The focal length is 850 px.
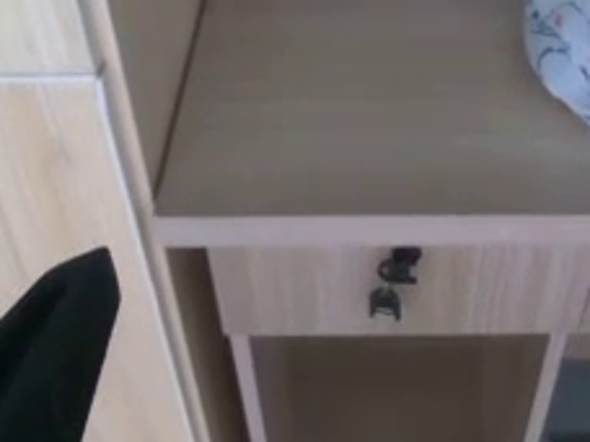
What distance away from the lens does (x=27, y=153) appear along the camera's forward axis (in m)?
0.516

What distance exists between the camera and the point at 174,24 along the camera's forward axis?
0.622 m

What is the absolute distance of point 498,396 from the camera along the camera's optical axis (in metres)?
0.870

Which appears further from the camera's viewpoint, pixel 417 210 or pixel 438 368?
pixel 438 368

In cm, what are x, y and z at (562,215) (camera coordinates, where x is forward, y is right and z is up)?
(53.0, 17.0, 0.2)

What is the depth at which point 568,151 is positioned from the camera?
0.574 m

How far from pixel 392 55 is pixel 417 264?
178 millimetres

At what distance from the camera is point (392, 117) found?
60.7 cm

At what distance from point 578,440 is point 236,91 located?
0.725 meters

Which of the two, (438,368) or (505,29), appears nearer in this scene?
(505,29)

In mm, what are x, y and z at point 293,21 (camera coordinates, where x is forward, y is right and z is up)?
(695, 0, 155)

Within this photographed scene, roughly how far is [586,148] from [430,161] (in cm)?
10.8

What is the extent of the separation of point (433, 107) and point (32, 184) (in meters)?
0.276

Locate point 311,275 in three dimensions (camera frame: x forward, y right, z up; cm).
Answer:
(58.3, 1.2, -3.9)

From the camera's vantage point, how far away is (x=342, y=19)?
2.282 ft

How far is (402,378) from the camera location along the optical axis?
1.057m

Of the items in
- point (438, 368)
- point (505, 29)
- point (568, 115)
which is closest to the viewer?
point (568, 115)

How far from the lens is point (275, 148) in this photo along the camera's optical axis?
0.588m

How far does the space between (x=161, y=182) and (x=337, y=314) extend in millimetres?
154

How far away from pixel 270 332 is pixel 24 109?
0.237m

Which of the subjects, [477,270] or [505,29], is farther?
[505,29]

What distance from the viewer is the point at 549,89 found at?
1.943 feet

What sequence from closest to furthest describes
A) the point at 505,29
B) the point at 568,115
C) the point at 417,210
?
the point at 417,210 → the point at 568,115 → the point at 505,29
